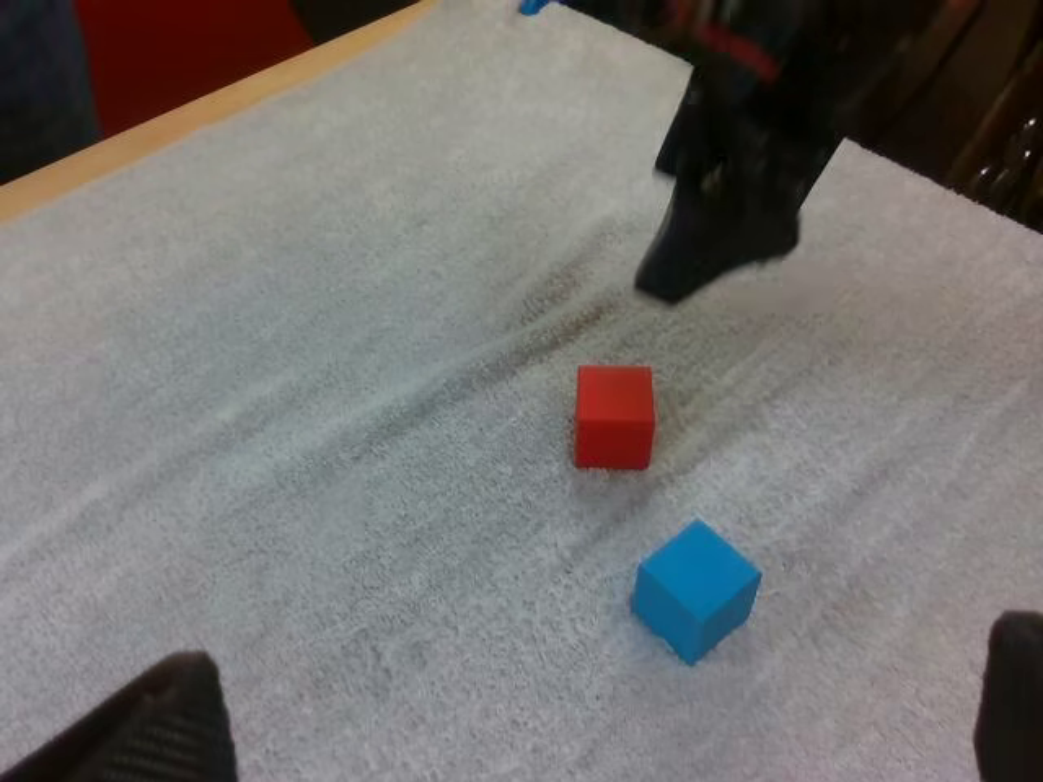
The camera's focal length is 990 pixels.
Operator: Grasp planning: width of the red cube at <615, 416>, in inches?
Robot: about 1.7 in
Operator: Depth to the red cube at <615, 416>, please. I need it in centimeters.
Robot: about 52.1 cm
